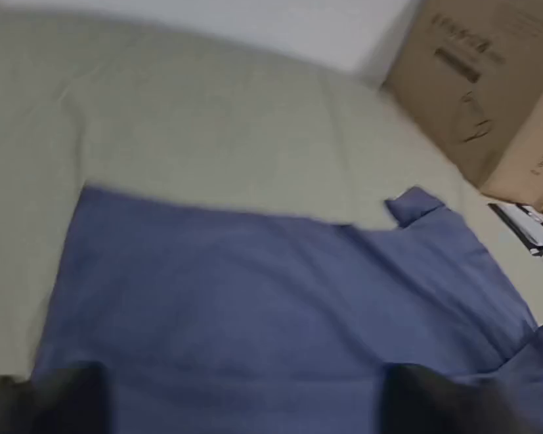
How far does the camera sit from the surface at (206, 275)?
Answer:
~342 mm
How far does the camera sit from the surface at (436, 252)?
Answer:
~509 mm
How far does the camera sit from the surface at (255, 265)?
Answer:
~368 mm
How far does the camera sit from the surface at (210, 225)?
Answer:
~392 mm
How far does the camera sit from the surface at (46, 348)?
Answer:
~246 mm
How far does the camera sit from the surface at (238, 21)?
Answer:
~1004 mm
